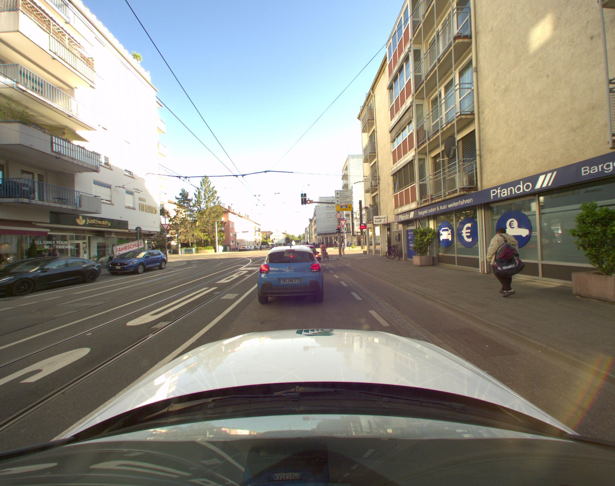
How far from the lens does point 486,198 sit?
24.6 ft

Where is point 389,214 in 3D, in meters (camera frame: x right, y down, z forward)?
(5.75, -1.98, 16.94)

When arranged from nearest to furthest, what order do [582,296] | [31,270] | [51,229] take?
[582,296] → [31,270] → [51,229]

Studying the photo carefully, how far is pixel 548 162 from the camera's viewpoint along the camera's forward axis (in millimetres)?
6047

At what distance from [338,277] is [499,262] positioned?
19.3ft

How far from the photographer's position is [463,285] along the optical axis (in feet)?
21.5

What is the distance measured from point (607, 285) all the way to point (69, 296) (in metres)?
14.5

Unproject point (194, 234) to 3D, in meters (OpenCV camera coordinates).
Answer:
(-28.45, -1.81, 55.67)

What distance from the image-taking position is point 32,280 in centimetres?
937

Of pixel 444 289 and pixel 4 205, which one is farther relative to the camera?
pixel 4 205

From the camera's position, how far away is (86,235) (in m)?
17.1

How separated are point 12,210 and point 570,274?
72.8 feet

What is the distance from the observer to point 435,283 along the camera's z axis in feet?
23.3

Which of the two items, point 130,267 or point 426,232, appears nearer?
point 426,232

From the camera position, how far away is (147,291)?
847 cm

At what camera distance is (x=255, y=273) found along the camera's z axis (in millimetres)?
12195

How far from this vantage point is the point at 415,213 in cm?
1215

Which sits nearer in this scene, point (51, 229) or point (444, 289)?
point (444, 289)

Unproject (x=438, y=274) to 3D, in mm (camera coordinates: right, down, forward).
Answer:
(4679, 1204, 8513)

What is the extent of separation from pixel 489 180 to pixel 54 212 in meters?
22.5

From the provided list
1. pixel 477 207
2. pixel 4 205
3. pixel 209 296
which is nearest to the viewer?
pixel 209 296

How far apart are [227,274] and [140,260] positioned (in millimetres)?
7304

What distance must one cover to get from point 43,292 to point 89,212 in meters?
6.93
